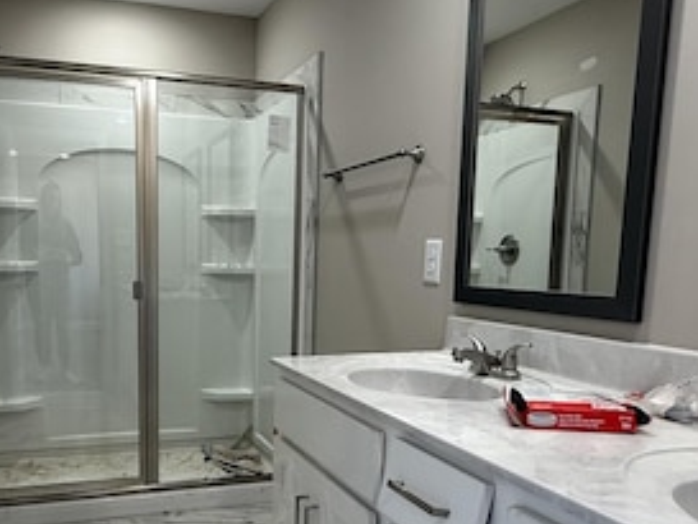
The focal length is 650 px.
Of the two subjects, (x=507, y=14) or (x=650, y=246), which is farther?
(x=507, y=14)

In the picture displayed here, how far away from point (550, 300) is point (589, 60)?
0.52m

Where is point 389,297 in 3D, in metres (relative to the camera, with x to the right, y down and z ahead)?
(0.12, 0.14, 2.23)

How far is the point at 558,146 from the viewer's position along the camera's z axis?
1615mm

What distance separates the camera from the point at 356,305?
246 cm

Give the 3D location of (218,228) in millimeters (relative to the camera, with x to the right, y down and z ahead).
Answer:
(-713, -155, 3457)

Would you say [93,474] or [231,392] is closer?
[93,474]

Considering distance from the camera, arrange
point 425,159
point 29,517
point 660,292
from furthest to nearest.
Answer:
point 29,517 → point 425,159 → point 660,292

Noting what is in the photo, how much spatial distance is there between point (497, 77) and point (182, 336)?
216 centimetres

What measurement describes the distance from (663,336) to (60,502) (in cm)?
241

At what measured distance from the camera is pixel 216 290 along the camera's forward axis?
3.44 metres

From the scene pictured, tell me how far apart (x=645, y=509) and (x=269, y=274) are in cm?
268

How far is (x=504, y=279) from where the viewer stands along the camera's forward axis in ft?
5.68

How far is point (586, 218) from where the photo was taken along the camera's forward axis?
152 centimetres

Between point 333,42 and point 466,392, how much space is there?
5.40 feet

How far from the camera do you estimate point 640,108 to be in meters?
1.39

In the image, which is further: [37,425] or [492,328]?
[37,425]

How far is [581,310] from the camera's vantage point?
4.94 feet

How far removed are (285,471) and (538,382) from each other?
0.65m

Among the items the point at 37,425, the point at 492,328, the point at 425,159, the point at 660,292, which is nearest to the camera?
the point at 660,292

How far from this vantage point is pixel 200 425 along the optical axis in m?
3.36

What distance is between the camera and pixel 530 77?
1.70 meters

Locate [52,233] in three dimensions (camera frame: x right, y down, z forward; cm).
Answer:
(-146, -13, 307)
